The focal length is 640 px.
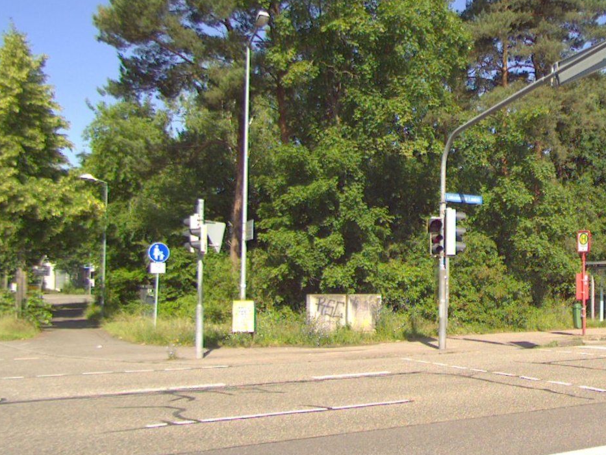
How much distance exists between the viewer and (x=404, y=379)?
9.45 m

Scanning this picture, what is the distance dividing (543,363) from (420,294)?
1121cm

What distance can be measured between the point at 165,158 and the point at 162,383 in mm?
22776

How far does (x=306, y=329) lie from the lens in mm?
18347

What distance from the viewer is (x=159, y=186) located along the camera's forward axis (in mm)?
29981

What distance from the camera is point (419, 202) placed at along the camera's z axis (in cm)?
3007

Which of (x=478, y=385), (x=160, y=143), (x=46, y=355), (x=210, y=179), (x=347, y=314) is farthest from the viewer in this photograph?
(x=210, y=179)

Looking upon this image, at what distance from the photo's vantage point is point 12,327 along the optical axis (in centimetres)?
2263

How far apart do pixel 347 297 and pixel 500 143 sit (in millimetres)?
8628

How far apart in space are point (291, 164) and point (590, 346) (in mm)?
11619

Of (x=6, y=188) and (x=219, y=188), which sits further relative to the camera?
(x=219, y=188)

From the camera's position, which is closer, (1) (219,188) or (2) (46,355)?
(2) (46,355)

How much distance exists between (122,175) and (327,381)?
104 feet

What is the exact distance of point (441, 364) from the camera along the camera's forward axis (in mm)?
11458

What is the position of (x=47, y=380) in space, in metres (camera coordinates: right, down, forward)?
(-3.93, 2.33, 10.86)

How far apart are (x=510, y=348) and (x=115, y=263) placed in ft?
99.0

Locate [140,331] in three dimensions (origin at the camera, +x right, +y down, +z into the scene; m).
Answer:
(-4.80, 3.06, 20.45)

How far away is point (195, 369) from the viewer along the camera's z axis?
39.0ft

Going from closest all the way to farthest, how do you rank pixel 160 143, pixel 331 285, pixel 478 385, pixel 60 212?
pixel 478 385 → pixel 331 285 → pixel 60 212 → pixel 160 143

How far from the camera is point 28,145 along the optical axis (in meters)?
27.1

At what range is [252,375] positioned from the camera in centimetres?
1057

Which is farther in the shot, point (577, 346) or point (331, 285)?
point (331, 285)

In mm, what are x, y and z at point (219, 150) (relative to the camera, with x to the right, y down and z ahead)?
(-4458, -4097, 37692)
